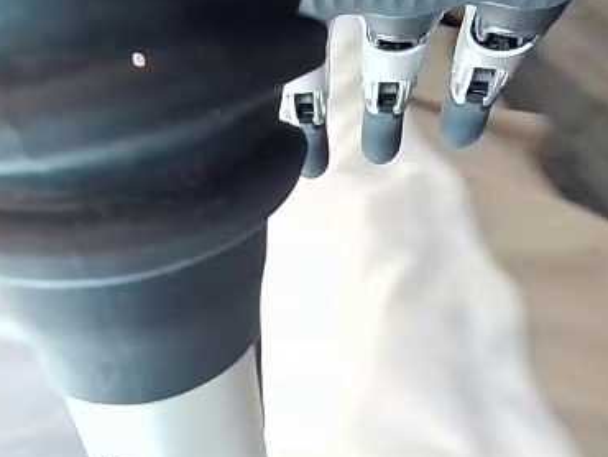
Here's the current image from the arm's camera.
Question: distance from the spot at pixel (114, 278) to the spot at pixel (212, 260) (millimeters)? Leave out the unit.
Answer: 12

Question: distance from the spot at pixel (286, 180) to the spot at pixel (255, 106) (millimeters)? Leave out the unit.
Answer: 13

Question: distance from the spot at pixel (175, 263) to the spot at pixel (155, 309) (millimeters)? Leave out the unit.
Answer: 10

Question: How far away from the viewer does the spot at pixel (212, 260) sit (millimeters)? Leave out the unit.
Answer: 66

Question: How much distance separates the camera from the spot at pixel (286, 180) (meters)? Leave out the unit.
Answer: 0.069

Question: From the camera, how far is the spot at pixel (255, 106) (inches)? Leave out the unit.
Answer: 2.4

